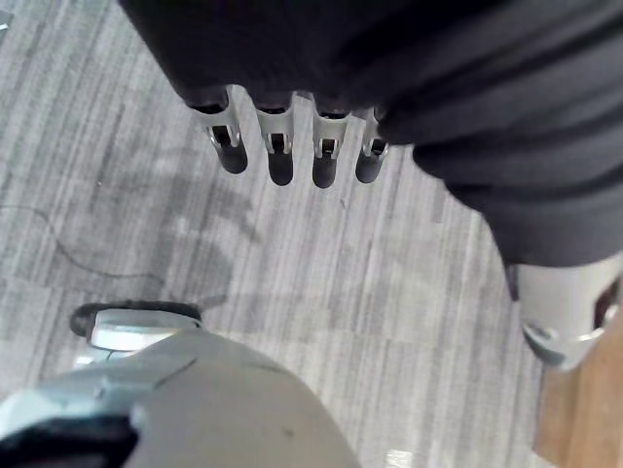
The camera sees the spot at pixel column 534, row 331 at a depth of 9.4 cm.
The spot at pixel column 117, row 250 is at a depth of 57.9 cm.
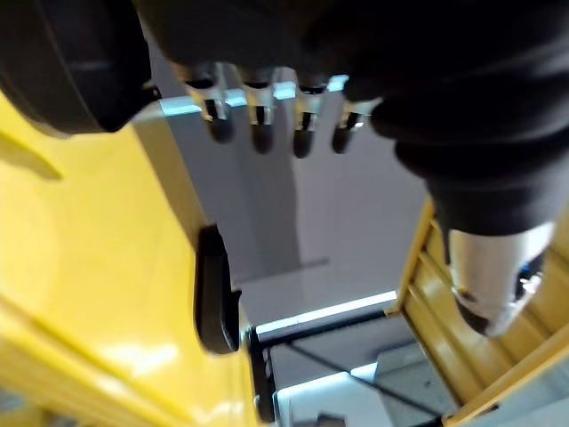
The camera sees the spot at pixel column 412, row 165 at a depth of 12.5 cm.
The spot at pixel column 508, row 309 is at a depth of 17.4 cm.
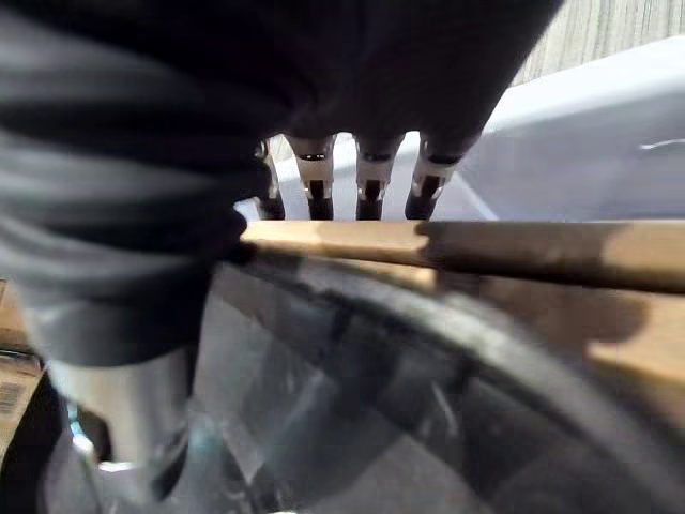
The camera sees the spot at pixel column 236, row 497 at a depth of 11.2 cm.
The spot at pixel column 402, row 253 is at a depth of 9.1 cm.
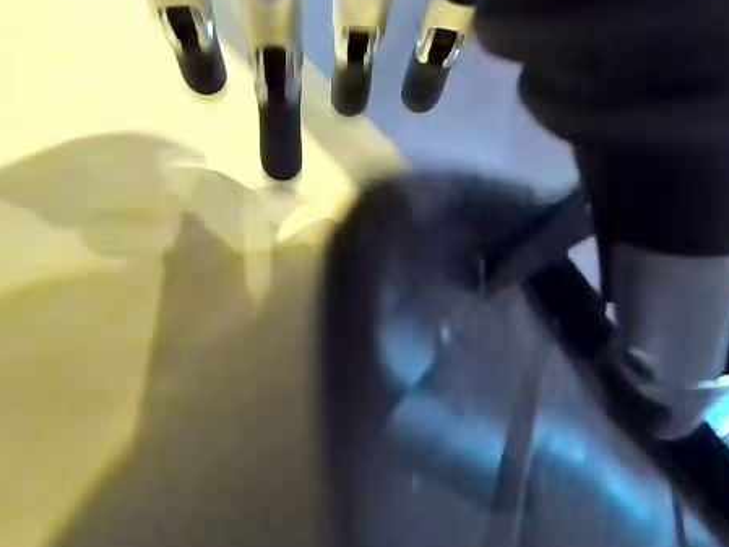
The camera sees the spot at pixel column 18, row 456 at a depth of 9.4 cm.
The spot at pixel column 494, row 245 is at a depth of 15.3 cm.
